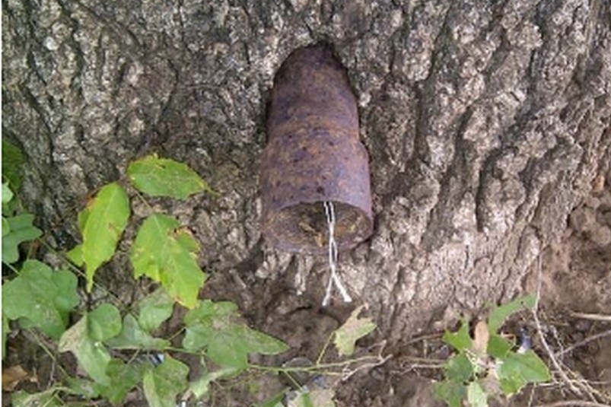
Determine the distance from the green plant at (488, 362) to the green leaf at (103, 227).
28.9 cm.

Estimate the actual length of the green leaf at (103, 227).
6.8 cm.

